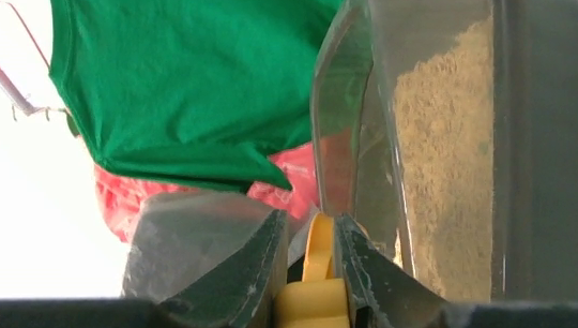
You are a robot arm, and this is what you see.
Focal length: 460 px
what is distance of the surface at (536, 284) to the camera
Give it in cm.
17.3 centimetres
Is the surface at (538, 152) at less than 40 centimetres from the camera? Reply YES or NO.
YES
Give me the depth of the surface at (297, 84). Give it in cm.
55.5 centimetres
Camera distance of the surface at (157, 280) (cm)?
45.0 centimetres
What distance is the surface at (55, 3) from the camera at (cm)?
52.6 centimetres
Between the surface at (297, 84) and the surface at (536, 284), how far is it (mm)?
417 millimetres
